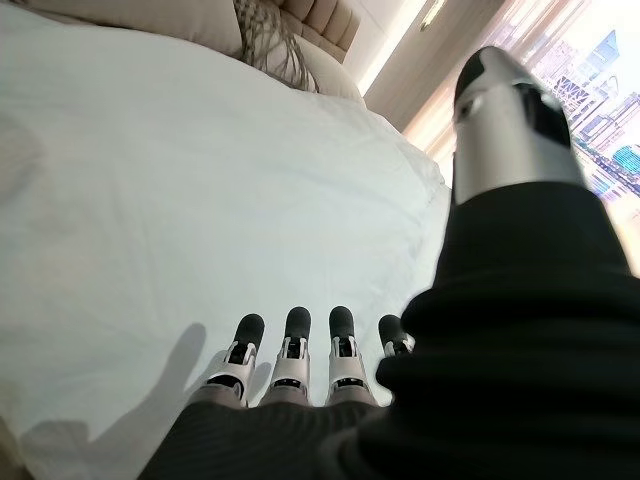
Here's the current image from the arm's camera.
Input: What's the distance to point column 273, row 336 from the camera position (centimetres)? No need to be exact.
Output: 26 centimetres, roughly.
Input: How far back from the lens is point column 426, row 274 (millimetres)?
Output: 441 millimetres or so.
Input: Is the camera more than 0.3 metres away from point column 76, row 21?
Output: Yes.
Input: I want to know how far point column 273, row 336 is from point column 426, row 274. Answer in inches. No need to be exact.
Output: Just about 10 inches.
